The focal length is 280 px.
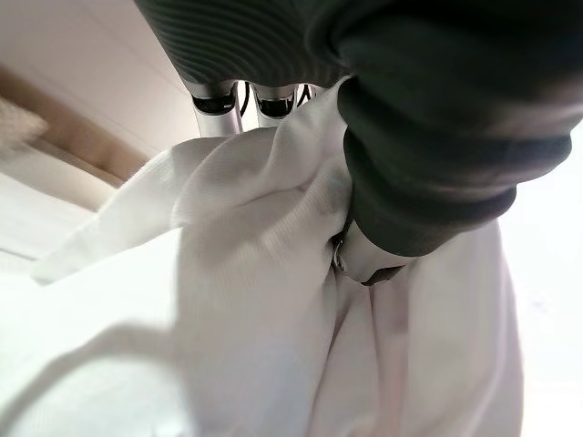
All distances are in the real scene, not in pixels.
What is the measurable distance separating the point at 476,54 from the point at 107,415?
4.54 inches

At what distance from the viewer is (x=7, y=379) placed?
8.0 cm

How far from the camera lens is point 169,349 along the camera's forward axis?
0.082 meters

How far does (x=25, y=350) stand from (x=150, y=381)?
4.4cm

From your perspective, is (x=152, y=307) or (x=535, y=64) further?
(x=152, y=307)

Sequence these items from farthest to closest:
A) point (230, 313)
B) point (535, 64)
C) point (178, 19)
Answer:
point (230, 313) > point (178, 19) > point (535, 64)

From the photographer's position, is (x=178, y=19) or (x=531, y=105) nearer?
(x=531, y=105)

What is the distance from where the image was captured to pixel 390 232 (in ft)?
0.231

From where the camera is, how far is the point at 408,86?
0.048 meters

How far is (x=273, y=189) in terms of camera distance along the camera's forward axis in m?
0.085

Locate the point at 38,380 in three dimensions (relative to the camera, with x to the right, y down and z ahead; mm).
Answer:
(-72, 41, 78)

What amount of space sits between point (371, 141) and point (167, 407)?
0.085 meters

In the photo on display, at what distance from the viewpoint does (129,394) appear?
77mm

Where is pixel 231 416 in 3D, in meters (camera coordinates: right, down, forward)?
(-0.018, 0.051, 0.080)

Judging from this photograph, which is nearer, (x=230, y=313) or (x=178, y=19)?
(x=178, y=19)

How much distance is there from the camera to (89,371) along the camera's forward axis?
0.079m

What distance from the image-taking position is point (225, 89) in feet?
0.310

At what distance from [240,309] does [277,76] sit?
2.56 inches

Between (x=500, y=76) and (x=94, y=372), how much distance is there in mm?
113

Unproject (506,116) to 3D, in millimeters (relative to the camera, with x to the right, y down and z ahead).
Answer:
(34, -19, 46)

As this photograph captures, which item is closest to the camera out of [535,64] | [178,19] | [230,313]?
[535,64]

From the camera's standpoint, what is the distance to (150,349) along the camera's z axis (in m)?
0.082

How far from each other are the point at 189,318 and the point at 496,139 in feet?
0.282
